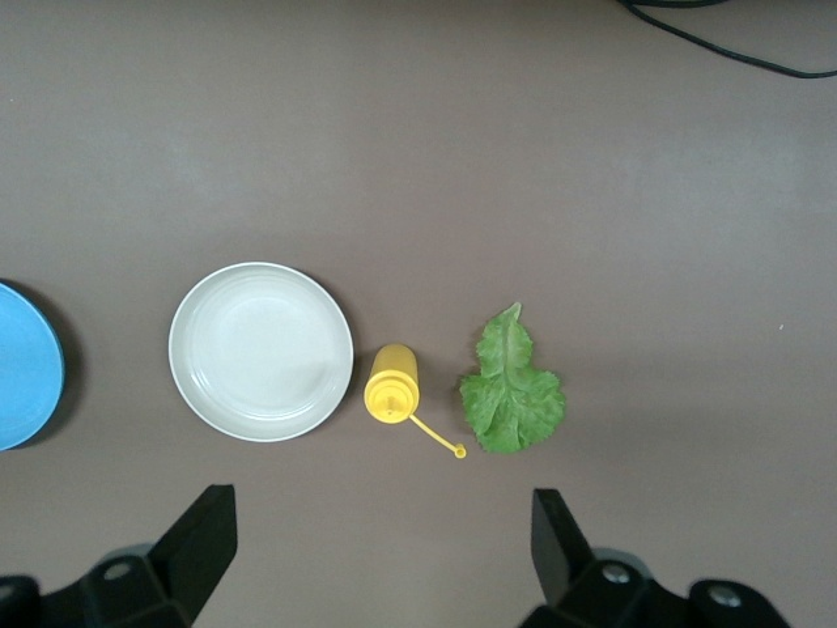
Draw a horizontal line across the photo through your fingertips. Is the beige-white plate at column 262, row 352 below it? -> No.
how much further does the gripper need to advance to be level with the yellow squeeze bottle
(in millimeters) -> 265 millimeters from the fingertips.
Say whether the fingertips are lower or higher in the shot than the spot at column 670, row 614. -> In the shot, the fingertips appear higher than the spot at column 670, row 614.
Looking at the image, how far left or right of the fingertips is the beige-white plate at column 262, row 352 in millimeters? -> Something like 163 millimeters left.
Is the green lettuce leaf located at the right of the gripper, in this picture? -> yes
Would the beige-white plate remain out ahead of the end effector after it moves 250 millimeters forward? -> yes
